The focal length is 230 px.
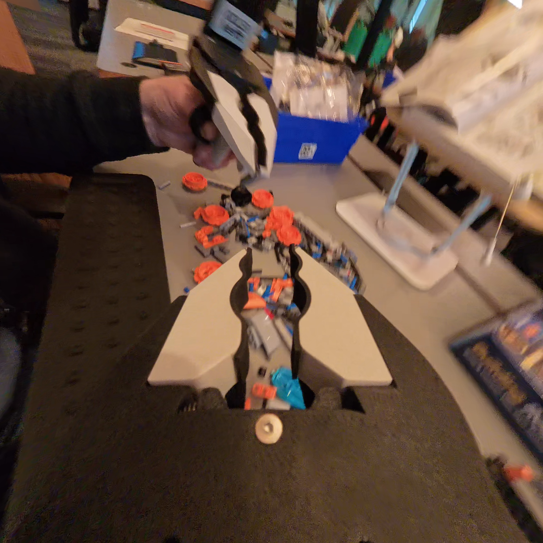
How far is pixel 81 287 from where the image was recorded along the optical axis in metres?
0.216

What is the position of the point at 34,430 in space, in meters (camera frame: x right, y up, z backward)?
(-0.157, -0.105, -0.151)

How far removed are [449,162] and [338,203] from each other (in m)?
0.185

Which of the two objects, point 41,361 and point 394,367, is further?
point 41,361

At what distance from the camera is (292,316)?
271mm

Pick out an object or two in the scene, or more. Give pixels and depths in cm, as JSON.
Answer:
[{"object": "white stand", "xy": [396, 241], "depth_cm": 42.7}]

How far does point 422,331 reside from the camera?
1.050 feet

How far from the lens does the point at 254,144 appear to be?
7.72 inches

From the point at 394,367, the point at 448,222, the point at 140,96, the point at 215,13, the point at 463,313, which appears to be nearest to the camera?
the point at 394,367

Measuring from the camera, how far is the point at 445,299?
1.231ft

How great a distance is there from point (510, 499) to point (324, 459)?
0.969ft

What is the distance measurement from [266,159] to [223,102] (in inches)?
2.34

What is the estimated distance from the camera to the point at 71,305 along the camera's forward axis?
8.03 inches

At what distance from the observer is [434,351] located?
30.4 centimetres

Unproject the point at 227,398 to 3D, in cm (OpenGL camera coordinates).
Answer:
(-4.0, -11.6, -20.7)

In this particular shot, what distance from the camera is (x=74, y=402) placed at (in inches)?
6.47

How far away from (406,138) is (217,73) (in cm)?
295.6
